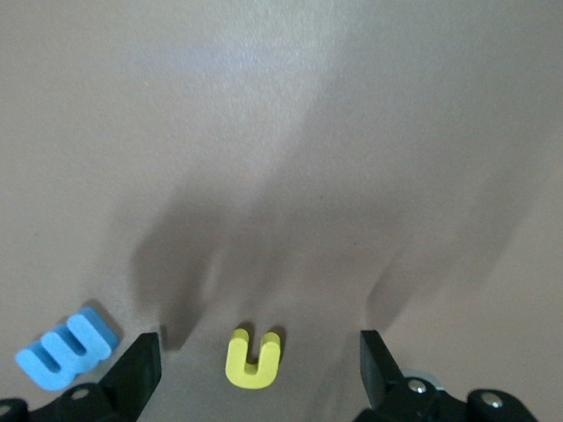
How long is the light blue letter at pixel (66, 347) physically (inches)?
1.5 in, roughly.
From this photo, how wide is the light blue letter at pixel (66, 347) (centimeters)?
About 2.3 cm.
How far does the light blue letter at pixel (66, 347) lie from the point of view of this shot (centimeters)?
14.4 cm from the camera.
